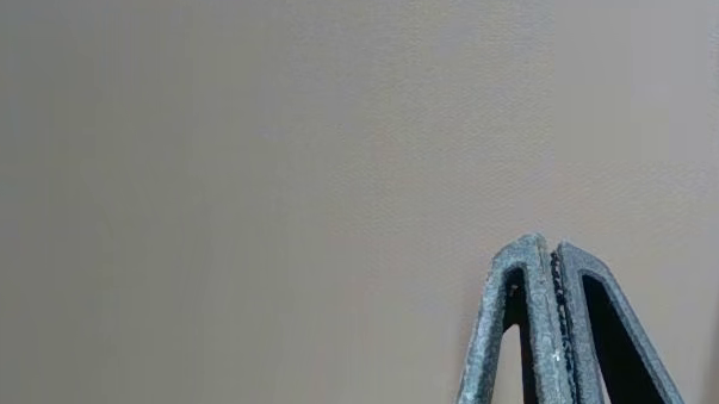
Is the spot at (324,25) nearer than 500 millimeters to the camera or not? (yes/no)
Yes
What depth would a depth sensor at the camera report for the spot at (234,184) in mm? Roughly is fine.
443 millimeters
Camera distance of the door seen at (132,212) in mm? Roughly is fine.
455 millimeters
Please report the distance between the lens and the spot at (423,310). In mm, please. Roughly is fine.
470 millimeters
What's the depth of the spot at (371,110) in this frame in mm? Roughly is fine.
418 millimeters
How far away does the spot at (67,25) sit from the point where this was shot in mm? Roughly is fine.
413 millimeters
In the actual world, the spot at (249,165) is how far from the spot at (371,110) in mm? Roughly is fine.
73 millimeters
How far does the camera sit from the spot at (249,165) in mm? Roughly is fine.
437 millimeters
